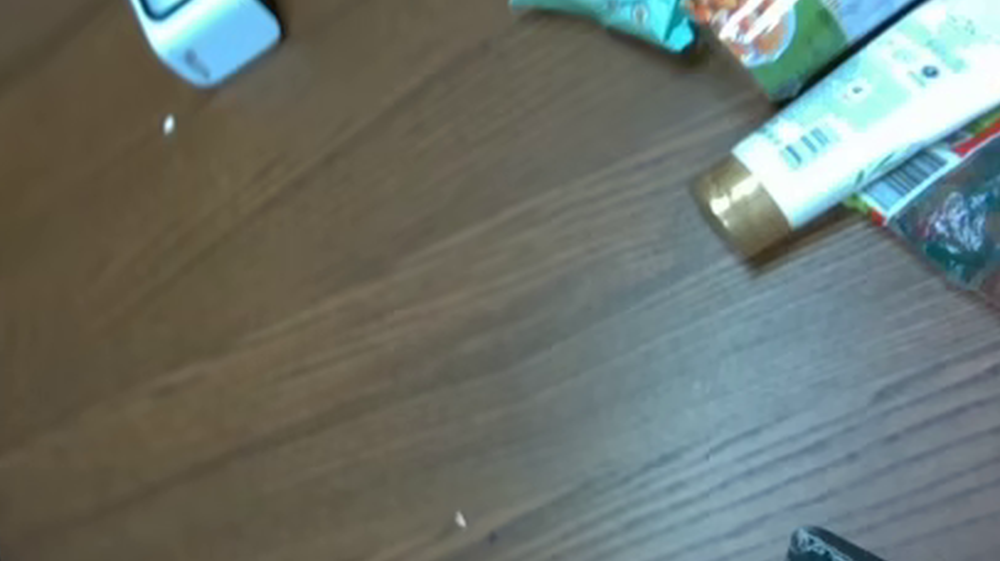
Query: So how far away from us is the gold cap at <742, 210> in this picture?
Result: It's 38.4 cm away.
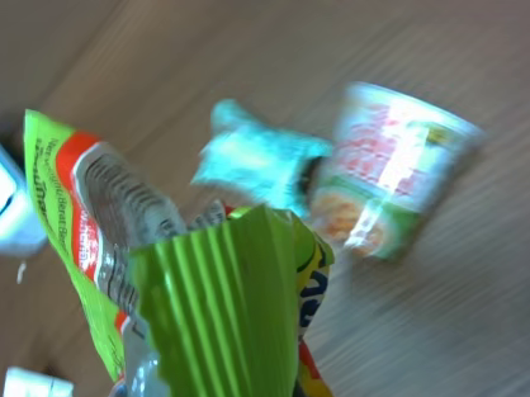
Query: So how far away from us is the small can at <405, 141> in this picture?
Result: It's 26.8 cm away.
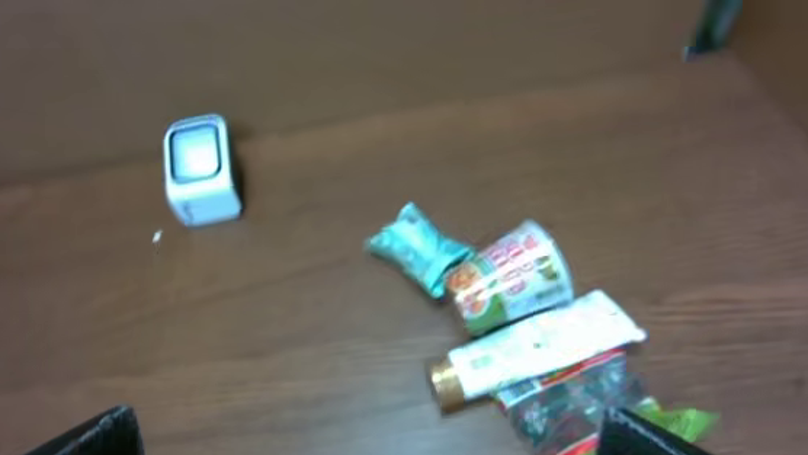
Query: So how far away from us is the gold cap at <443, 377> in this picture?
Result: It's 46.2 cm away.
